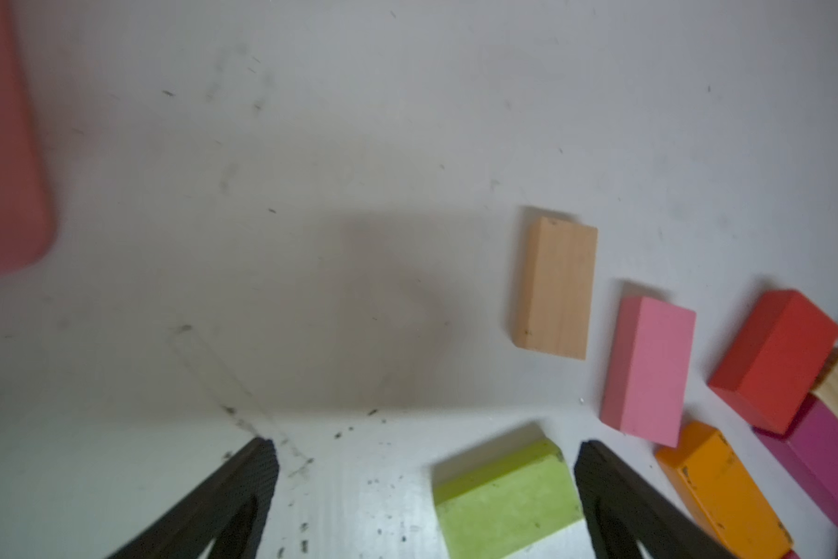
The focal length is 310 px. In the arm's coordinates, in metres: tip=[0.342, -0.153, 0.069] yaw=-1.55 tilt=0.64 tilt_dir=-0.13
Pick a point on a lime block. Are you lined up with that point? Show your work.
Lime block: at (507, 504)
Spot straight below the gripper: (417, 413)
Offset right in the picture ≈ 0.038 m
Offset up in the picture ≈ -0.034 m
Picture right, in the arm's axes = (cos(yaw), sin(yaw)) = (cos(-1.55), sin(-1.55)) = (0.021, -1.000)
Picture up, in the arm's axes = (-sin(yaw), cos(yaw)) = (1.000, 0.021)
Move = offset right * picture right + offset up * picture up = 0.038 * (0.021, -1.000) + (-0.034) * (1.000, 0.021) = (-0.033, -0.039) m
Target = tip + move = (0.342, -0.153) + (-0.033, -0.039) = (0.309, -0.192) m
Length of the move = sqrt((-0.033)^2 + (-0.039)^2) = 0.051 m
Lined up (within 0.02 m)? 0.051 >= 0.02, so no
